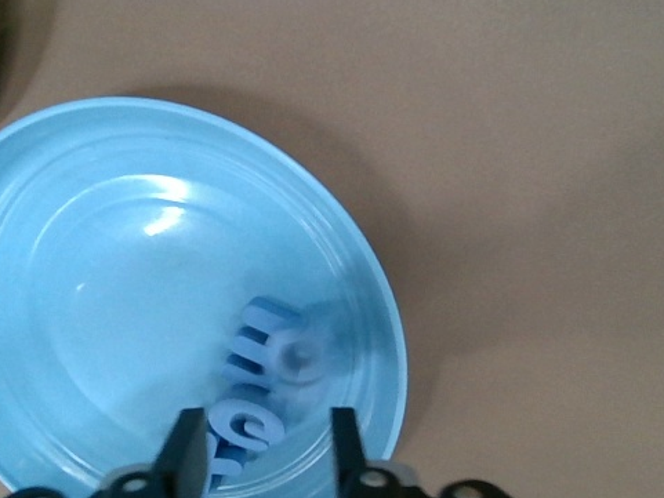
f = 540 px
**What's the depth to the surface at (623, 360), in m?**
about 0.207 m

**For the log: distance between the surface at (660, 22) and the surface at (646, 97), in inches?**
about 0.9 in

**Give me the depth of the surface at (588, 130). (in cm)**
about 18.4 cm

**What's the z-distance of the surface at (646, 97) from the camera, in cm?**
about 17.9 cm

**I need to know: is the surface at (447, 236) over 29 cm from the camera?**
no

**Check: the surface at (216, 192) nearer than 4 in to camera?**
no

